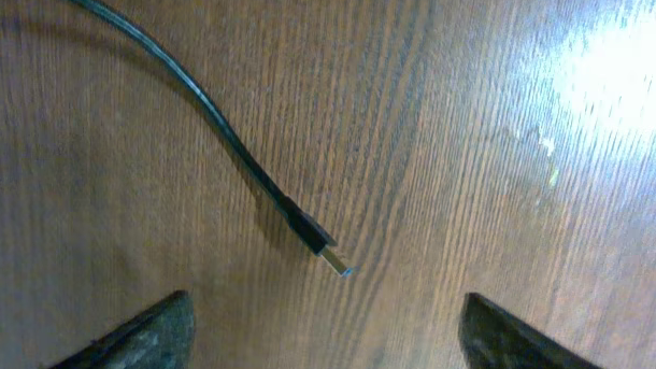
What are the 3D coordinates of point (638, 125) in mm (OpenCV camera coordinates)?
(135, -26, 150)

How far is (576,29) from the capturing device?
0.145 m

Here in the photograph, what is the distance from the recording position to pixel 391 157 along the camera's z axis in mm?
158

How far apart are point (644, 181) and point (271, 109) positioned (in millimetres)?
170

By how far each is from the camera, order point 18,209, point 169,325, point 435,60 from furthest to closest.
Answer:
point 18,209 > point 435,60 > point 169,325

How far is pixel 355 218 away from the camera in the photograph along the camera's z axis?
0.163m

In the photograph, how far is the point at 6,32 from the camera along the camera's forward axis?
156 millimetres

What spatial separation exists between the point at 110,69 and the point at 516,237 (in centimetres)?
20.2

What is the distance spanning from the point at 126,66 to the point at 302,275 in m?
0.127

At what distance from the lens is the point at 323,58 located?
0.498 ft

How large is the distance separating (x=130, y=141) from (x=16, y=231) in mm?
78

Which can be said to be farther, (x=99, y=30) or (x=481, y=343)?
(x=99, y=30)

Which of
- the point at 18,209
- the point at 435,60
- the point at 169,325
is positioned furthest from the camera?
the point at 18,209

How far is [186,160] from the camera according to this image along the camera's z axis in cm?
16.2

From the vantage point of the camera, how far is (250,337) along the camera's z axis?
176 mm

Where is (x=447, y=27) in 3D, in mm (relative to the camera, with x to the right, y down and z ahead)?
(51, -67, 147)

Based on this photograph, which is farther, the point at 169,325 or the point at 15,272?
the point at 15,272

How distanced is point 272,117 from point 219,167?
3.4 centimetres

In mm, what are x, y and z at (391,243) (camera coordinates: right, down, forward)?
(30, 28, 165)

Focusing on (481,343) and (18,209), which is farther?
(18,209)

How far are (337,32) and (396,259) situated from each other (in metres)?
0.106

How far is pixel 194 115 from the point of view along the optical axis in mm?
159

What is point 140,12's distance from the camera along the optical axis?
0.499ft
